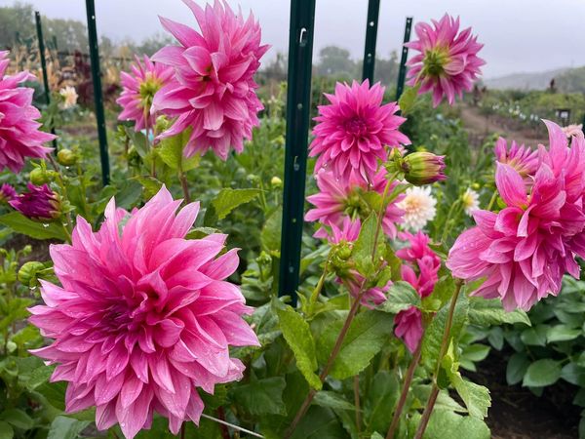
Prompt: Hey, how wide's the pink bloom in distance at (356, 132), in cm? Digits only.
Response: 13.1

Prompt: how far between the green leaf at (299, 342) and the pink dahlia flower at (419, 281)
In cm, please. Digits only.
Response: 22.9

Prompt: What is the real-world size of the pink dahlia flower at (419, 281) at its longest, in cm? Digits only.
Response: 16.2

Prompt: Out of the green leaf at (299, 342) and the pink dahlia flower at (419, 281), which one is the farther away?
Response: pink dahlia flower

